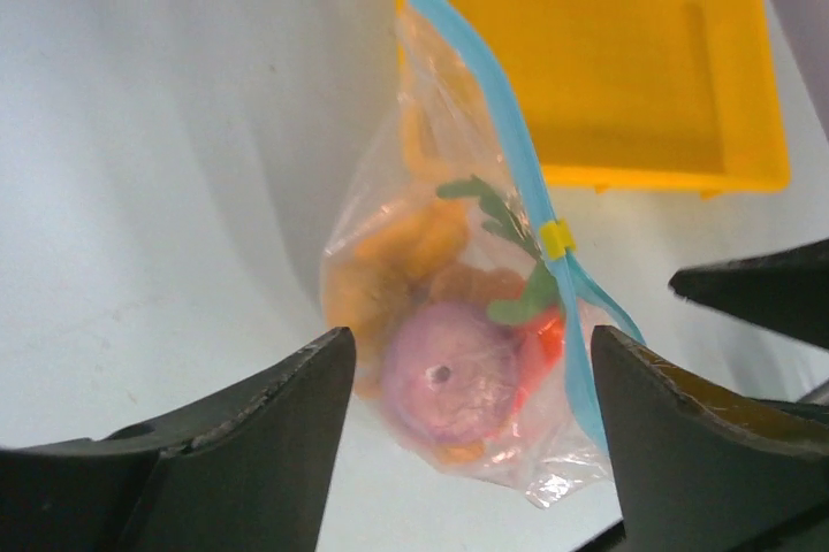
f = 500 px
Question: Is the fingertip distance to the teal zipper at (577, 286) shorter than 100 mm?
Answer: yes

